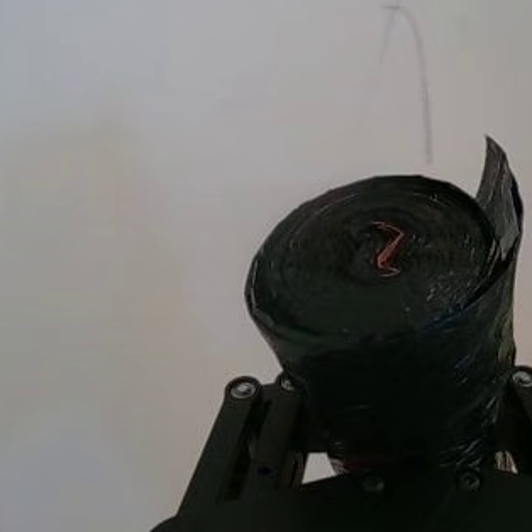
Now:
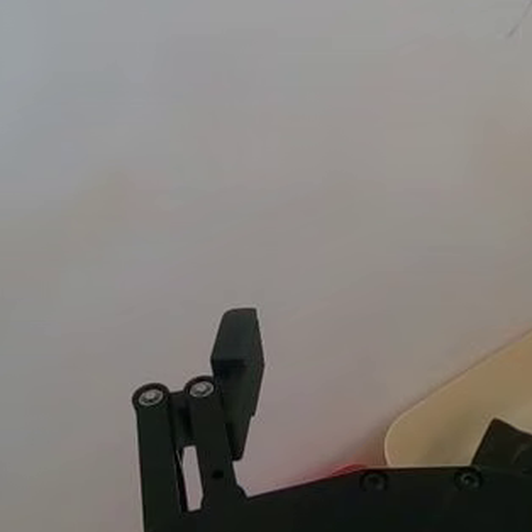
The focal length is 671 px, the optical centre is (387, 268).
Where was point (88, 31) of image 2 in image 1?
out of view
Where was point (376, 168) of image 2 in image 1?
[224, 329]
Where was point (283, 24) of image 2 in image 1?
[45, 210]
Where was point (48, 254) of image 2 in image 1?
out of view
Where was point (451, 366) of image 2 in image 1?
hidden
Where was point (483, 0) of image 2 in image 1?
[306, 108]
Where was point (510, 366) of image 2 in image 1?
hidden
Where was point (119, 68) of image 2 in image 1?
out of view
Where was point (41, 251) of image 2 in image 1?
out of view
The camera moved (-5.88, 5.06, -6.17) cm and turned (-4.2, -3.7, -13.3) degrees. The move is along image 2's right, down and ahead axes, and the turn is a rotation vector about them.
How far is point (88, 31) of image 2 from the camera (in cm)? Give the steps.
In image 1: out of view, so can't triangulate
Depth by eye ≈ 27.9 cm
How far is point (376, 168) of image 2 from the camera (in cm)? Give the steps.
In image 1: (224, 329)
Lens distortion: small
Corrected for the turn = (224, 329) rotated by (4.2, 3.7, 13.3) degrees = (265, 246)
Parallax in x = 265 - 376 = -111 px
Pixels from centre = 265 - 387 = -122 px
Depth = (focal length * move right - pixels from centre * move ahead) / parallax = (671 * (-5.88) - (-122) * (-6.17)) / (-111) = (-3945.48 - 752.74) / (-111) = -4698.22 / (-111) = 42.3 cm
